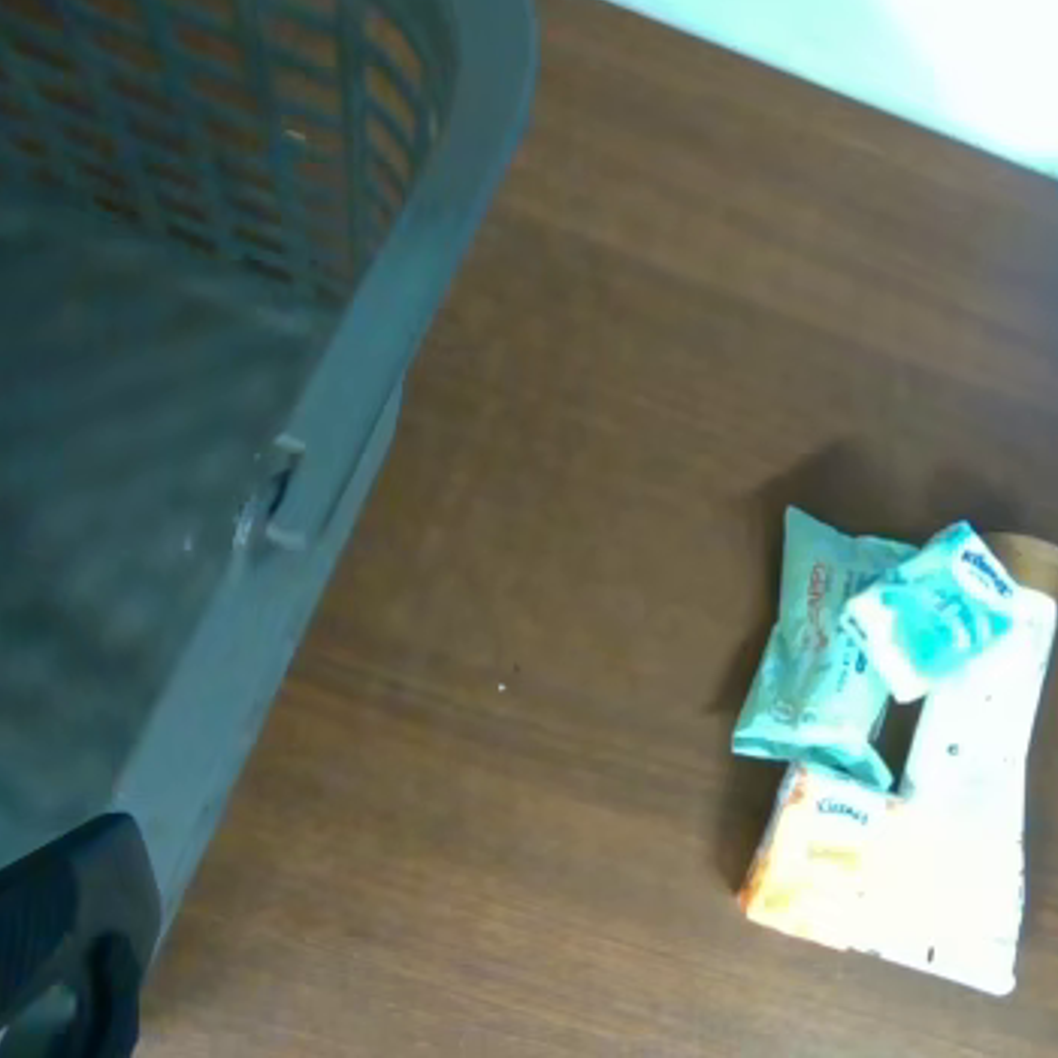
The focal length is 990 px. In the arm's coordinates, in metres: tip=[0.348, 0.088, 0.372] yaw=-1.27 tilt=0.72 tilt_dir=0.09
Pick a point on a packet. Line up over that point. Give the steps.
Packet: at (814, 705)
Where the gripper would land: (497, 784)
Error right in the picture ≈ 0.149 m
Error up in the picture ≈ 0.037 m
Picture right, in the arm's axes = (cos(yaw), sin(yaw)) = (cos(-1.27), sin(-1.27)) = (0.296, -0.955)
Picture up, in the arm's axes = (-sin(yaw), cos(yaw)) = (0.955, 0.296)
Move = error right × picture right + error up × picture up = 0.149 × (0.296, -0.955) + 0.037 × (0.955, 0.296) = (0.079, -0.131) m
Goal = tip + move = (0.348, 0.088) + (0.079, -0.131) = (0.427, -0.043) m
Length of the move = √(0.079² + (-0.131)²) = 0.153 m
Already lined up (within 0.02 m)? 0.153 ≥ 0.02, so no
